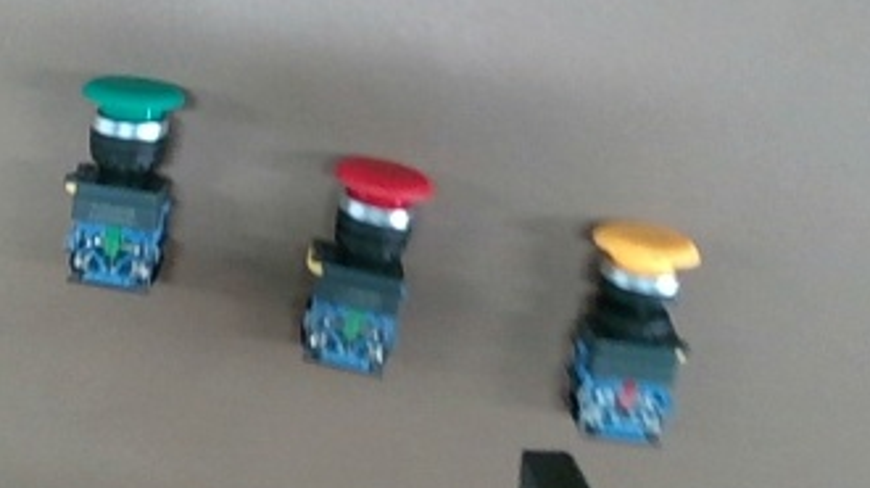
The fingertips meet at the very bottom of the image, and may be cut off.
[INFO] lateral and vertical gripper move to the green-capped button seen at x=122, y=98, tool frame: Left by 0.05 meters, then up by 0.04 meters.
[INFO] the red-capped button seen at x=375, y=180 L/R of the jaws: Right.
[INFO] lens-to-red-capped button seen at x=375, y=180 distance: 0.38 meters.
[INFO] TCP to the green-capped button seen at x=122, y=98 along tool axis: 0.22 meters.
